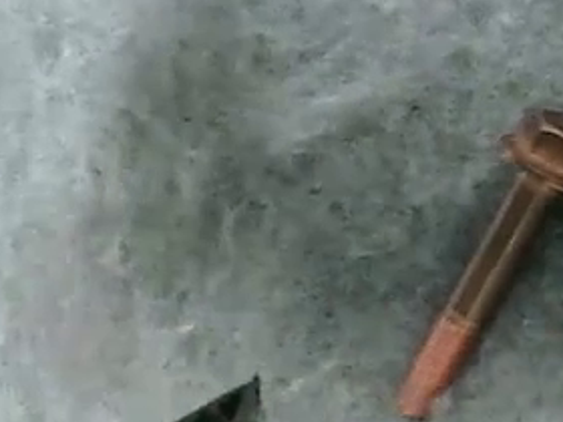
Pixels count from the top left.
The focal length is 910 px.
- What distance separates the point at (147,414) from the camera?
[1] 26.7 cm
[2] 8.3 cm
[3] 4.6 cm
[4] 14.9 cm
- [1]
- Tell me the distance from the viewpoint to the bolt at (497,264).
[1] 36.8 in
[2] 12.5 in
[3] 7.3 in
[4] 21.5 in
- [3]
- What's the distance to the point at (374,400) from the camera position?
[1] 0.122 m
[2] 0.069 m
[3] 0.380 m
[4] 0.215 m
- [4]
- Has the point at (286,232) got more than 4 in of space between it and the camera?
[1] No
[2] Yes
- [2]
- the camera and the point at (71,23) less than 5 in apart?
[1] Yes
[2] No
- [2]
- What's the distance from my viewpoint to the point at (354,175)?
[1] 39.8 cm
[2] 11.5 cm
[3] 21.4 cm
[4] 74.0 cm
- [3]
